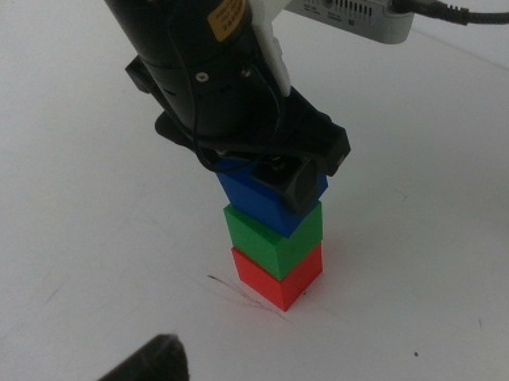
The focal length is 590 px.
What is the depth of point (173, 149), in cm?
58.7
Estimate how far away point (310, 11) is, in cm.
32.4
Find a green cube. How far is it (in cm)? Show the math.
Location: (274, 250)
Edges: (233, 242), (321, 241)
Apparent size = √((321 - 233)² + (242 - 241)²) = 88 px
Real size ≈ 6.6 cm
Distance = focal length × real size / apparent size = 590 × 6.6 / 88 = 44.2 cm
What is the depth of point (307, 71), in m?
0.66
